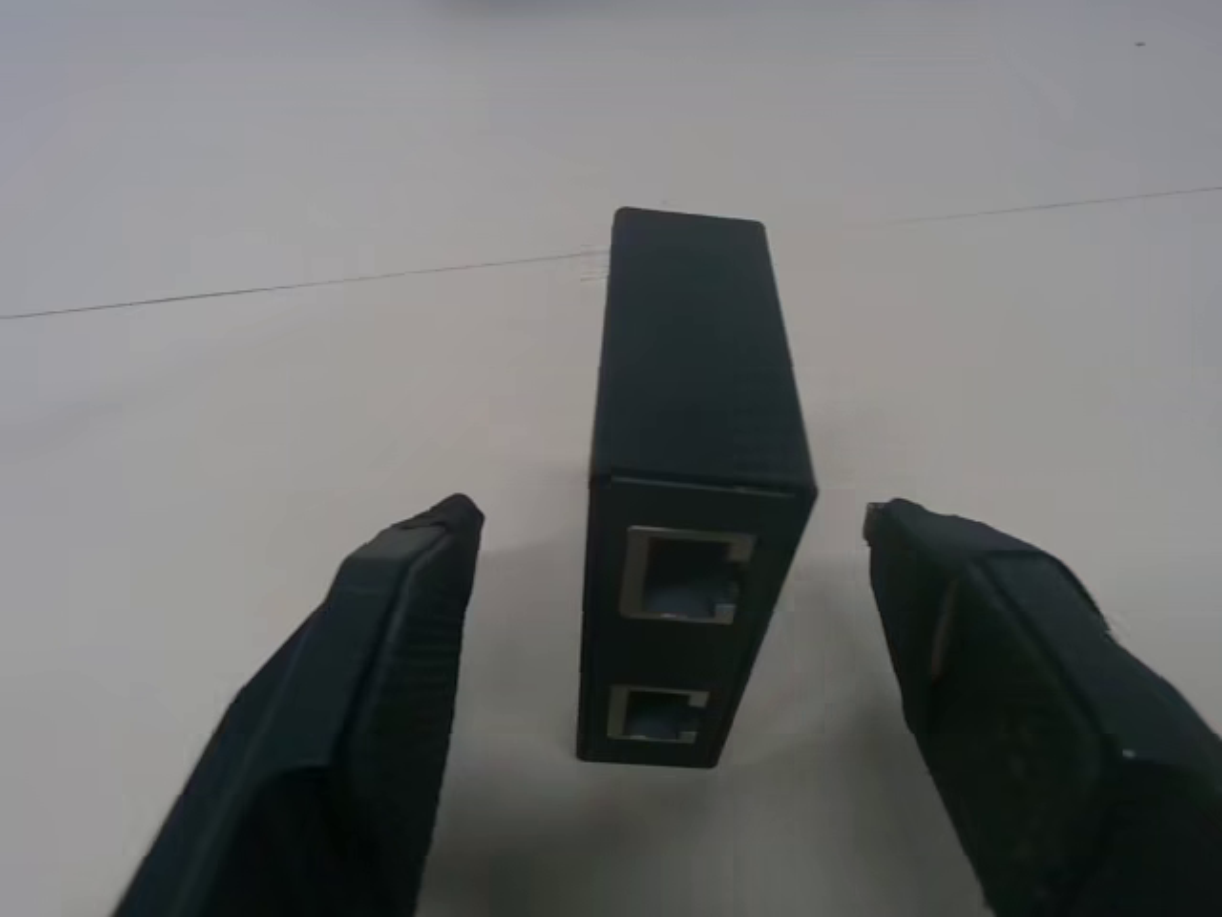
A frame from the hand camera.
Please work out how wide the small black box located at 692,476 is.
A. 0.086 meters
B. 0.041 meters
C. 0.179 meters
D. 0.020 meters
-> D
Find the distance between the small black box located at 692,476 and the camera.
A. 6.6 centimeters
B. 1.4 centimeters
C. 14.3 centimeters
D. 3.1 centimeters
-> A
